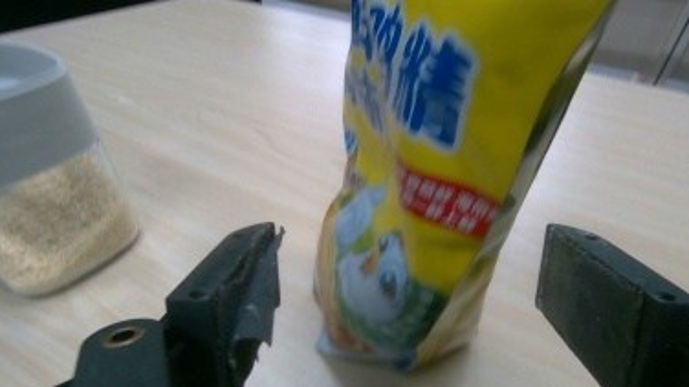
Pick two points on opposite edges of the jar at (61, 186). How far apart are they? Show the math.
True size ~ 12.0 cm
Edges: (61, 61), (61, 288)
Size in pixels = 288 - 61 = 227 px
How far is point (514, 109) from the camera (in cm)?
8.4
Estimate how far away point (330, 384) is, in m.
0.188
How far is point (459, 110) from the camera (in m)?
0.088
